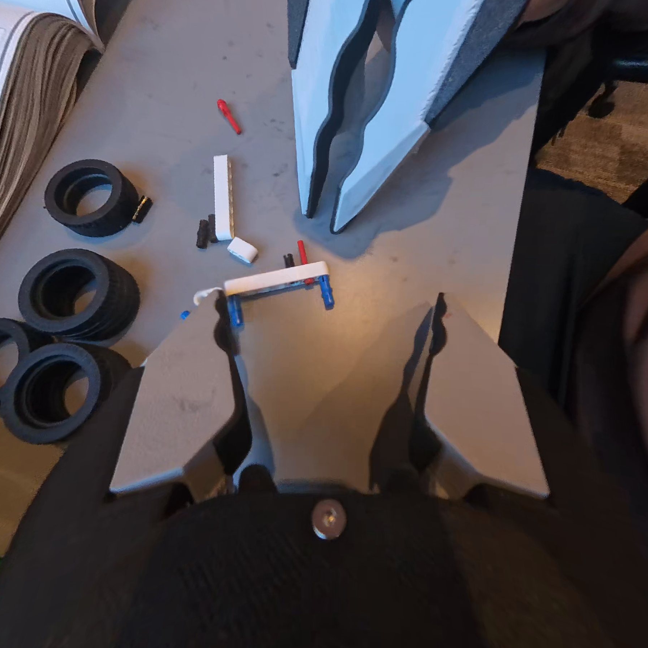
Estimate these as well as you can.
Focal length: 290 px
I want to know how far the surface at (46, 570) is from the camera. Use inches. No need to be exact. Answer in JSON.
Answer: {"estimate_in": 2}
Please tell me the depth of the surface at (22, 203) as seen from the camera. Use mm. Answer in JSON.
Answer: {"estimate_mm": 176}
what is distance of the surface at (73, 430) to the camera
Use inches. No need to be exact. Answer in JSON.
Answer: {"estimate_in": 5}
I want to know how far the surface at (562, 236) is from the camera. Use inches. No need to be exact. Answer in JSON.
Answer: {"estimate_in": 10}
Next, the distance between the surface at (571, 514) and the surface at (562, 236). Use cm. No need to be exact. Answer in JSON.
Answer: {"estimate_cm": 28}
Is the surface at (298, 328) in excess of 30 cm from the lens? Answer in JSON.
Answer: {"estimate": false}
